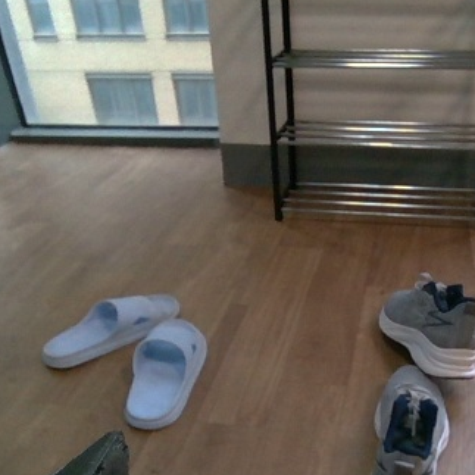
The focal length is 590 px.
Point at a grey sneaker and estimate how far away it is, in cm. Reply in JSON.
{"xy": [430, 318], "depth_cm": 90.8}
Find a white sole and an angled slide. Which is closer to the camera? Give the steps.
White sole: at (438, 362), depth: about 87.0 cm
Angled slide: at (115, 322), depth: about 97.3 cm
Comparison: 87.0 < 97.3
Closer: white sole
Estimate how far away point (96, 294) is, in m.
1.148
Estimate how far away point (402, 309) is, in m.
0.952
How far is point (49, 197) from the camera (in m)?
1.573
